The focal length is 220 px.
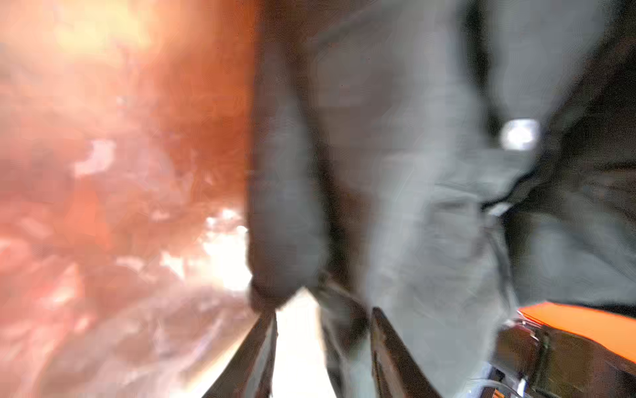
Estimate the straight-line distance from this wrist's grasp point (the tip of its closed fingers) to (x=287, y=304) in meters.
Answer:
0.017

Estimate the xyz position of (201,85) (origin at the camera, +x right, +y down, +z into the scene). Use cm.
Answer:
(-3.6, -3.1, 6.8)

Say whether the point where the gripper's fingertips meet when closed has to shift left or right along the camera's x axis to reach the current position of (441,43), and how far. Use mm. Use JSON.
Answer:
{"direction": "right", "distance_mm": 30}

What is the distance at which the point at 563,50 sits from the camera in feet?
0.206

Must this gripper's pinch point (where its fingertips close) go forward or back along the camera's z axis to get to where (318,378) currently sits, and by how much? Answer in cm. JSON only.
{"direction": "forward", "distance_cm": 3.3}

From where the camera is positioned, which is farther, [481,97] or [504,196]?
[504,196]

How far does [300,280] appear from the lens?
9.3 centimetres

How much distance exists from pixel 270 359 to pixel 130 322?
52 millimetres

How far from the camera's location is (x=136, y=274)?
0.216ft

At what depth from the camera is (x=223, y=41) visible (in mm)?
69

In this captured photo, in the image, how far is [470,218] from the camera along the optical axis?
11.1 cm

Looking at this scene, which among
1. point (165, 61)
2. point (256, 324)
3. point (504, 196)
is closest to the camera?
point (165, 61)

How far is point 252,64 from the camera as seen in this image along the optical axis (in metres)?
0.076

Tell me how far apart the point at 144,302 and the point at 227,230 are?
0.031 metres

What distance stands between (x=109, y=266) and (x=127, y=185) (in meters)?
0.022

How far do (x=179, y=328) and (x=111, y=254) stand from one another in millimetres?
32

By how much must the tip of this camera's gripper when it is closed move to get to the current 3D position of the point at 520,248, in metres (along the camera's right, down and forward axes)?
(0.109, -0.022, 0.027)

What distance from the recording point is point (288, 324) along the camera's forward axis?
0.348 ft

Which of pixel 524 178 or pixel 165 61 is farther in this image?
pixel 524 178

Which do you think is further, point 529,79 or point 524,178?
point 524,178

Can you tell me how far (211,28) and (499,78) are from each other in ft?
0.286

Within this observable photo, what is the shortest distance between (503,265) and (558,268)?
23mm

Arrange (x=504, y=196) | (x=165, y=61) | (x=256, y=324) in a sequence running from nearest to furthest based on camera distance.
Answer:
(x=165, y=61)
(x=256, y=324)
(x=504, y=196)

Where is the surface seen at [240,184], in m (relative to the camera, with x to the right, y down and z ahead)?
(-0.029, -0.003, 0.081)

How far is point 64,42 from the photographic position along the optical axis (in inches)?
1.97

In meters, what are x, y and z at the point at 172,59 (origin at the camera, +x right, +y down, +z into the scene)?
(-0.042, -0.035, 0.062)

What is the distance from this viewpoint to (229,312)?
0.086 metres
